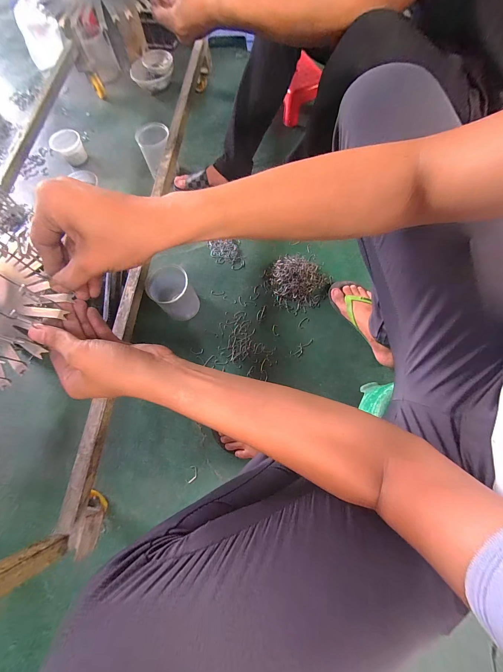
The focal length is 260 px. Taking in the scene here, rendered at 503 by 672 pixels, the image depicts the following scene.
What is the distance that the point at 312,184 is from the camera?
0.804 feet

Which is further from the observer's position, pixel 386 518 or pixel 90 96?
pixel 90 96

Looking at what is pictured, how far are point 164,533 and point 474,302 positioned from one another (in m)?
0.411

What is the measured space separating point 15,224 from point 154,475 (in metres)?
0.919

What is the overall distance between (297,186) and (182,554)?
1.044 feet

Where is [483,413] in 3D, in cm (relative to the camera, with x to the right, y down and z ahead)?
(26.1, 8.8, 29.6)

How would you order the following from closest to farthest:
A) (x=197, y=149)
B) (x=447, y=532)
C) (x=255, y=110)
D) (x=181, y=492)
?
(x=447, y=532) < (x=181, y=492) < (x=255, y=110) < (x=197, y=149)

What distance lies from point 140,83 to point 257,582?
1.465 meters

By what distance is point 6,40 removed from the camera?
119.3cm

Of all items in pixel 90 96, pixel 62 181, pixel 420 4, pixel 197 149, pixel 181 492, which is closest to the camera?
pixel 62 181

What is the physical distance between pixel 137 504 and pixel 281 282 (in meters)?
0.649

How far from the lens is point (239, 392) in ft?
0.875

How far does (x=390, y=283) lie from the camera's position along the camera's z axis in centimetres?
37.0

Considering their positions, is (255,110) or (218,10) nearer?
(218,10)

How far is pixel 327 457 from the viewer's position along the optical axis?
249 millimetres

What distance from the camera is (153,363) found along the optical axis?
0.831 feet

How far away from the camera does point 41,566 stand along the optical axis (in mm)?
392

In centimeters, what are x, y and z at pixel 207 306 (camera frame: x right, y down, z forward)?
(-12.6, -8.5, 74.9)

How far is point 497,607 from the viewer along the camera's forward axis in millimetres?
146

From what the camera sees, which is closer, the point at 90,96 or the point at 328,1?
the point at 328,1

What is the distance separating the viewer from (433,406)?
34.7 centimetres

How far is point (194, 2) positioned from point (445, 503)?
71.3cm

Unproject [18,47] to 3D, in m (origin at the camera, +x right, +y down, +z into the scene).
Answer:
(-1.043, -1.291, 1.178)
